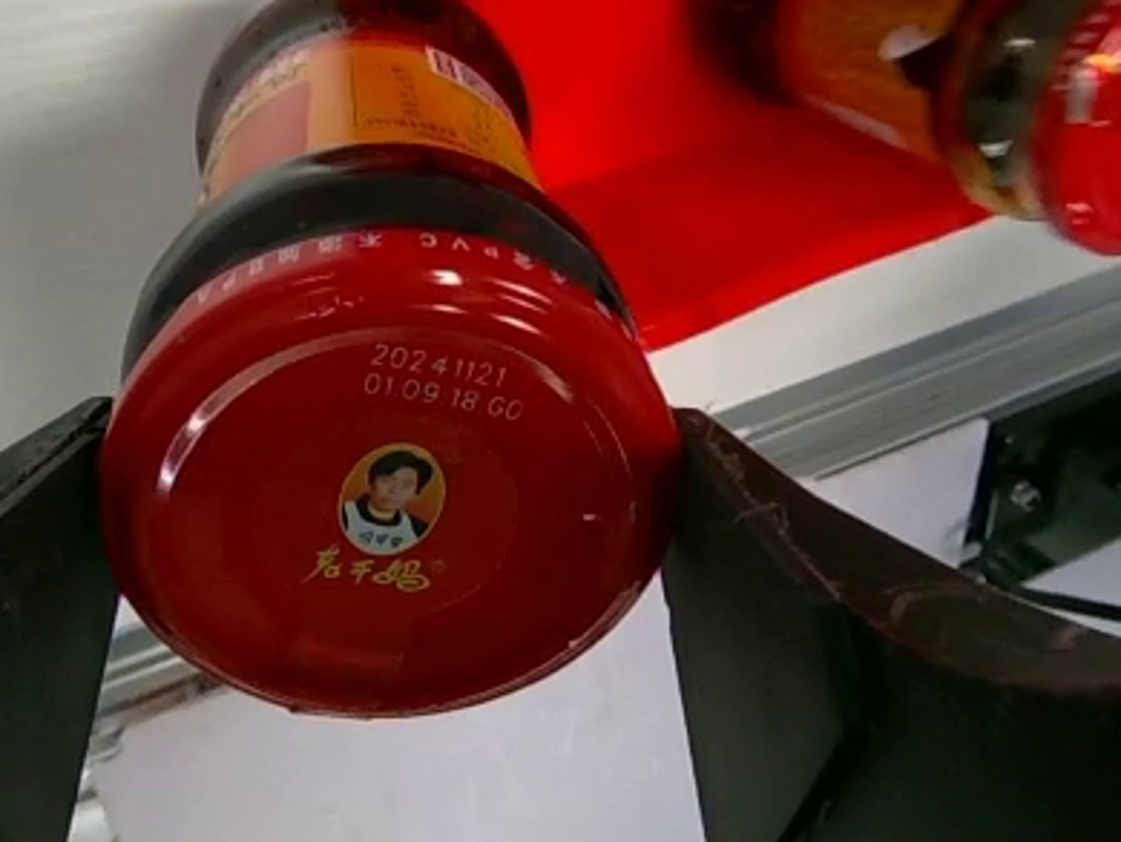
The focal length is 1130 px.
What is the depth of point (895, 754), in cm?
7.0
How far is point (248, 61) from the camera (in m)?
0.199
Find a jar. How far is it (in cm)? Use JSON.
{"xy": [1093, 76], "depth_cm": 21.4}
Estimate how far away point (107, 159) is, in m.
0.286
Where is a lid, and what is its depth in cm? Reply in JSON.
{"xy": [389, 458], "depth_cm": 12.2}
